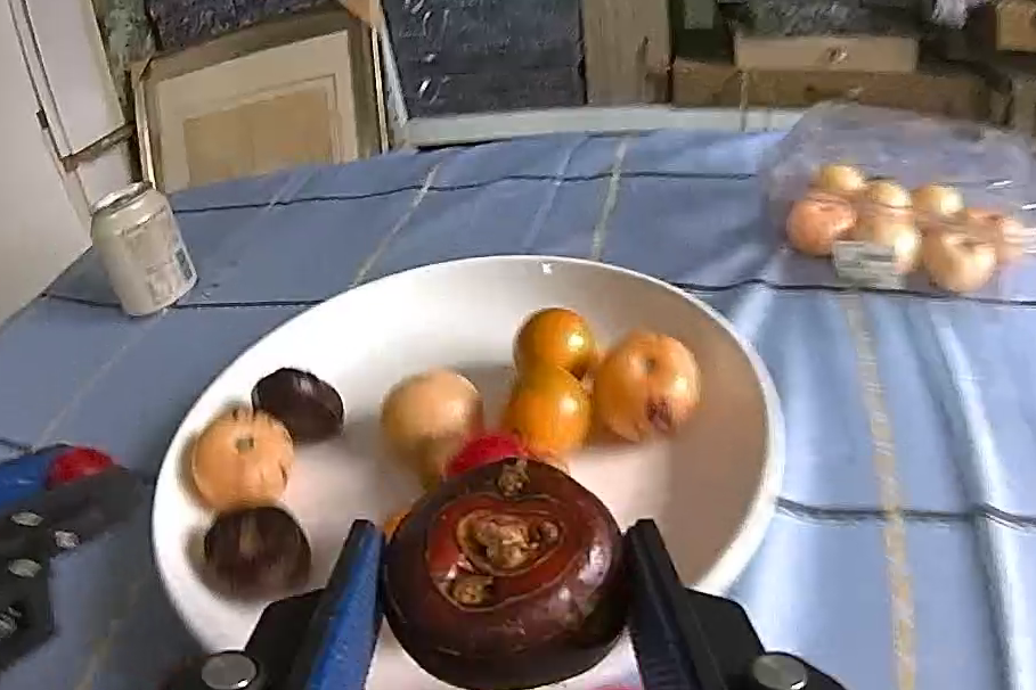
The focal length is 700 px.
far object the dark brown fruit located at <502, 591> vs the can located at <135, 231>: The can.
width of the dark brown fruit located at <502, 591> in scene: 4 centimeters.
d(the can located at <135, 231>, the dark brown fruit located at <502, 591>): 45 centimeters.
